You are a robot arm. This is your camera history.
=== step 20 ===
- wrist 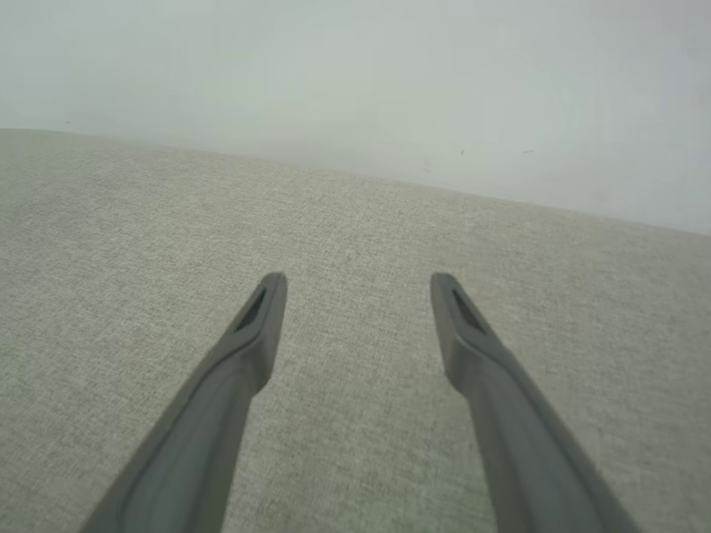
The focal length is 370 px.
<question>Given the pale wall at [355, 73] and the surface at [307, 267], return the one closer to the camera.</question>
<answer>The surface at [307, 267].</answer>
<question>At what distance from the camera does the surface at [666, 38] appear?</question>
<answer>About 0.309m.</answer>
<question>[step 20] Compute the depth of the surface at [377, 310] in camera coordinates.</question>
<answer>About 0.184m.</answer>
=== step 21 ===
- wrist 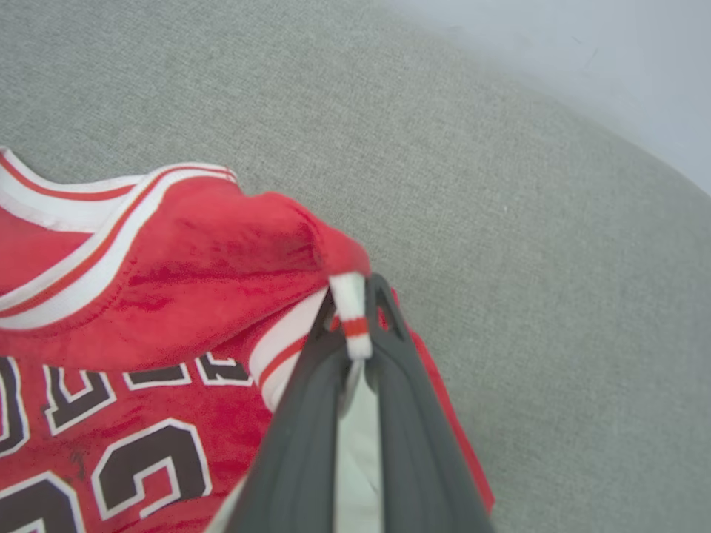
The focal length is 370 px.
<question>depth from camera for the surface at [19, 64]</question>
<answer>About 0.188m.</answer>
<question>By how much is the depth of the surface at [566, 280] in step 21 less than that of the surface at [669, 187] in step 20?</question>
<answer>0.148m.</answer>
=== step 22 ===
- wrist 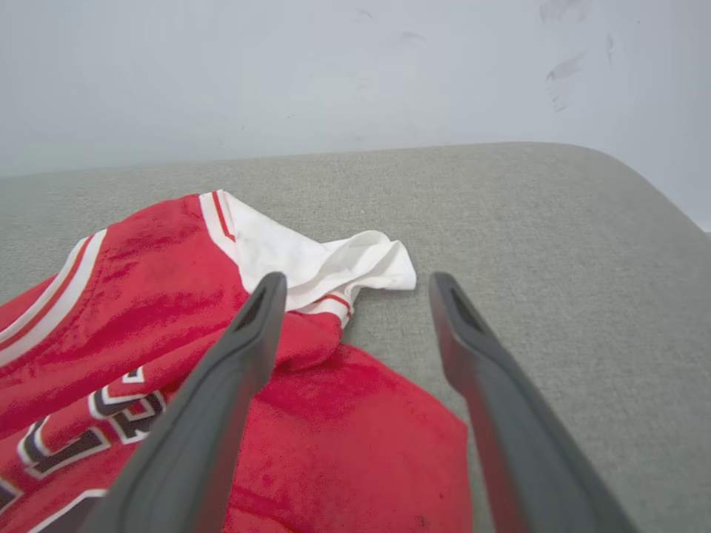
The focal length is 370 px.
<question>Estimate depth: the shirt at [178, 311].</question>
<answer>About 0.196m.</answer>
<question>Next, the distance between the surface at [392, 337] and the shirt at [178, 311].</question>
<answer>About 0.117m.</answer>
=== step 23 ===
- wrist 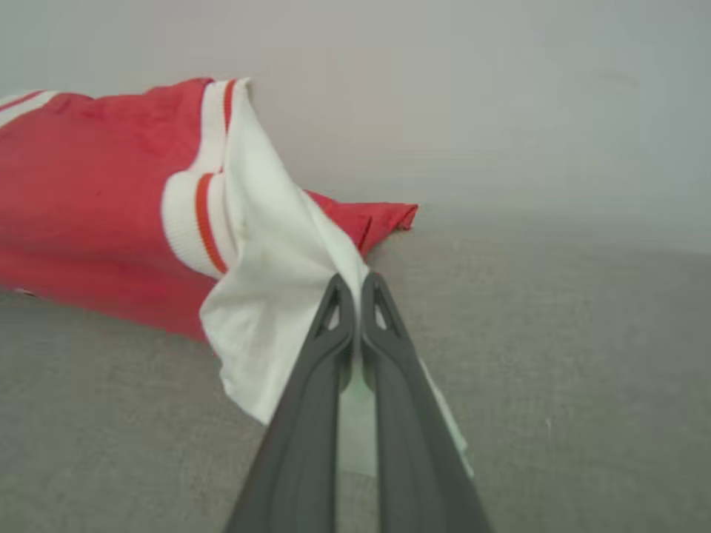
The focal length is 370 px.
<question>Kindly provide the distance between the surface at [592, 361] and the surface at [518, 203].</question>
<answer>About 0.240m.</answer>
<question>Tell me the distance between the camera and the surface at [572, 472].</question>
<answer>About 0.166m.</answer>
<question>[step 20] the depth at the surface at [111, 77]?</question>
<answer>About 0.529m.</answer>
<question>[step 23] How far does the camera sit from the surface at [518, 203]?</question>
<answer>About 0.407m.</answer>
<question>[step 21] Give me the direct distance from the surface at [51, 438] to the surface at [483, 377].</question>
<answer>About 0.205m.</answer>
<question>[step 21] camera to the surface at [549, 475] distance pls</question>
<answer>About 0.198m.</answer>
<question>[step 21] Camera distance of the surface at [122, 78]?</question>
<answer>About 0.200m.</answer>
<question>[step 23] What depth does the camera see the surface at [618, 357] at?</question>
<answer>About 0.211m.</answer>
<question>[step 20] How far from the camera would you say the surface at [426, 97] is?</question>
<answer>About 0.408m.</answer>
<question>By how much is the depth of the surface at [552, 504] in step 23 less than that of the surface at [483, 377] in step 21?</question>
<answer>0.045m.</answer>
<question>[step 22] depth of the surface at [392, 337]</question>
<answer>About 0.194m.</answer>
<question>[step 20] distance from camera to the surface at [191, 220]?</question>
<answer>About 0.246m.</answer>
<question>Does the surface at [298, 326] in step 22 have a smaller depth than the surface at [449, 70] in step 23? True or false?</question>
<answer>True.</answer>
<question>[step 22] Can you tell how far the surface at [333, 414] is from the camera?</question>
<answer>About 0.155m.</answer>
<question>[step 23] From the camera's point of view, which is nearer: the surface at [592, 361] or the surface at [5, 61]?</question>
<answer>The surface at [592, 361].</answer>
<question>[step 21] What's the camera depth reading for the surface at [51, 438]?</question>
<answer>About 0.143m.</answer>
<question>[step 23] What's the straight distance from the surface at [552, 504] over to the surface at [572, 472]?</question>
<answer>About 0.019m.</answer>
